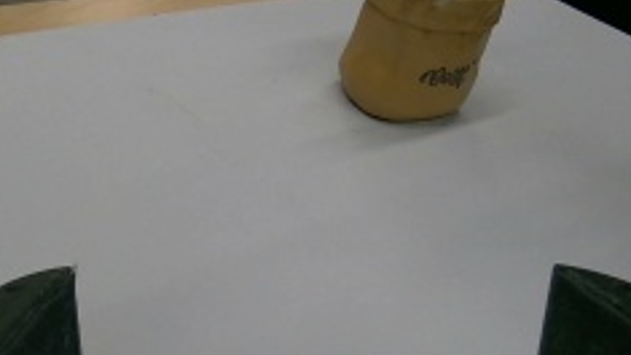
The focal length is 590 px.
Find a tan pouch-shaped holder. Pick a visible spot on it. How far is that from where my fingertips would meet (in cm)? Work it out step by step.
Where the fingertips would meet: at (299, 302), depth: about 11.4 cm
Tan pouch-shaped holder: at (417, 41), depth: about 32.6 cm
Forward = object depth - fingertip depth = 32.6 - 11.4 = 21.2 cm
Right of the fingertips: about 8.4 cm
Down from the fingertips: about -13.2 cm
Total distance = sqrt(forward^2 + right^2 + down^2) = sqrt(21.2^2 + 8.4^2 + (-13.2)^2) = 26.3 cm
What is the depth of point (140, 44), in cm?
39.8
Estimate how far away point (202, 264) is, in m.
0.258
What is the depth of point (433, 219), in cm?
29.9
